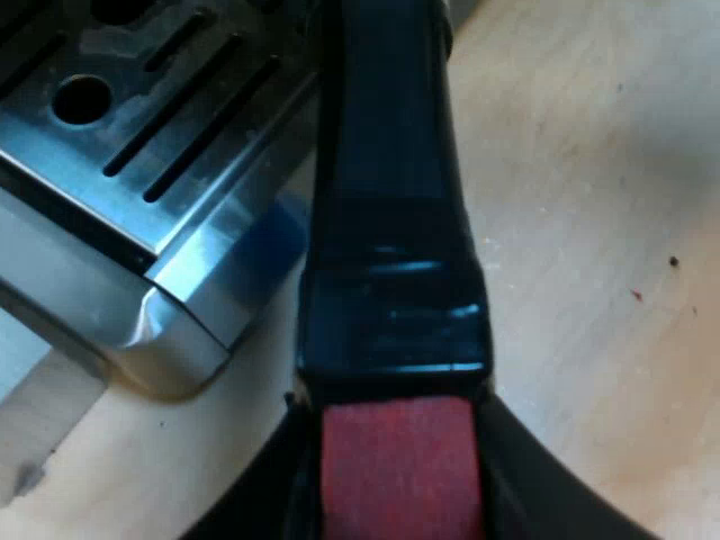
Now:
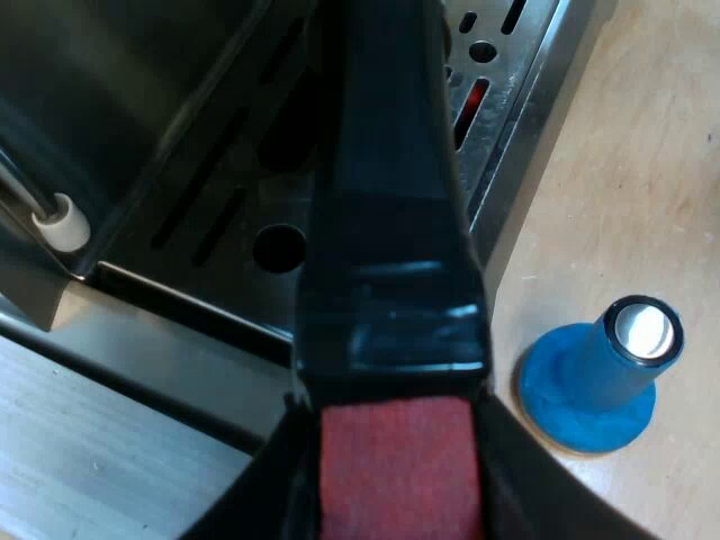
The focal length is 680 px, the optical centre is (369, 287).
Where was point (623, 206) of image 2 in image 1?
[506, 143]
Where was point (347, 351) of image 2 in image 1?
moved
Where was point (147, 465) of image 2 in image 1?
out of view
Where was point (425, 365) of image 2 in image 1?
moved
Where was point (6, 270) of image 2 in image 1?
out of view
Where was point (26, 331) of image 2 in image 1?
out of view
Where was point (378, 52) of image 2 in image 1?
moved
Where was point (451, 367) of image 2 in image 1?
moved
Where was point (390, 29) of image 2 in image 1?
moved
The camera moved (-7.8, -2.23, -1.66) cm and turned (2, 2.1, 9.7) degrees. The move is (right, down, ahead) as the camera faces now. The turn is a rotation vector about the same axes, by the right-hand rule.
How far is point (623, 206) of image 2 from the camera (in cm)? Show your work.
Match in image 1: (506, 143)
Lens distortion: small
Without the rotation = (506, 143) rotated by (-2, -2.1, -9.7) degrees = (456, 150)
Parallax in x = 456 - 623 = -167 px
Pixels from centre = 456 - 369 = 87 px
Depth = (focal length * move right - pixels from centre * move ahead) / parallax = (680 * (-7.8) - 87 * (-1.66)) / (-167) = (-5304 - (-144.42)) / (-167) = -5159.58 / (-167) = 30.9 cm
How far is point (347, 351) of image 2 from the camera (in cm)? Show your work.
Match in image 1: it moved, so can't triangulate
Estimated depth: about 8.8 cm
